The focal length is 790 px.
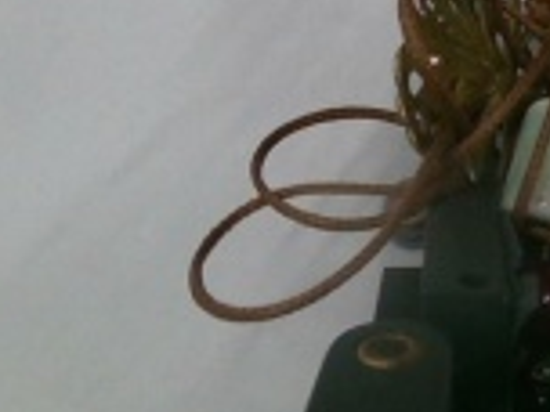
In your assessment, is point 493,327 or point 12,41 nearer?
point 493,327

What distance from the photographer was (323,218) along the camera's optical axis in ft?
0.40

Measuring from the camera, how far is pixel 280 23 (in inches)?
4.80

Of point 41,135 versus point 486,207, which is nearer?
point 486,207

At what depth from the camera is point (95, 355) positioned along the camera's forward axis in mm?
125

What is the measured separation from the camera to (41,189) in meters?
0.13

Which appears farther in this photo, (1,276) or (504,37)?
(1,276)

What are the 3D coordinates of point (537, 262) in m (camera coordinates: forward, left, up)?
(0.088, -0.031, -0.007)

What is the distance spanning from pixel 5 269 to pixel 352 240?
0.05 m

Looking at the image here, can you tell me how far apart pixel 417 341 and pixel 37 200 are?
7.3cm

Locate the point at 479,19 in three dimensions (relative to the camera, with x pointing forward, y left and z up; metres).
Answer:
(0.086, -0.023, 0.021)

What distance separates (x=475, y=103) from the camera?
88 mm

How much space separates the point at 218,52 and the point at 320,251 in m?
0.03

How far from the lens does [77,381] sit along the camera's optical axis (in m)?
0.13

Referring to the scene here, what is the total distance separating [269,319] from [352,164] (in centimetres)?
2.6

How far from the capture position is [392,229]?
4.39 inches

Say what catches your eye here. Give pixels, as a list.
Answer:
- beaded cord necklace (515,84)

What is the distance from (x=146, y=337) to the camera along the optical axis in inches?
4.89
